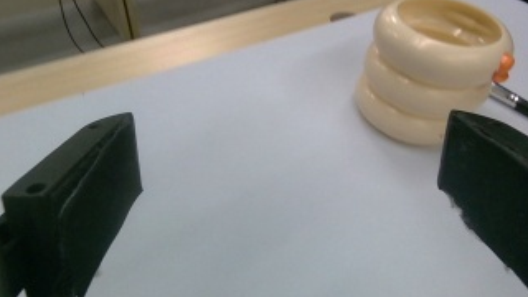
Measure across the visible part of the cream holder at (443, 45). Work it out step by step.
Actual size ≈ 12.6 cm
Opposite edges: (414, 144), (456, 0)
Apparent size = sqrt((456 - 414)^2 + (144 - 0)^2) = 150 px
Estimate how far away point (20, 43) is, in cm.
136.5
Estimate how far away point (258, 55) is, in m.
0.395
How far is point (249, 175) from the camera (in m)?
0.277
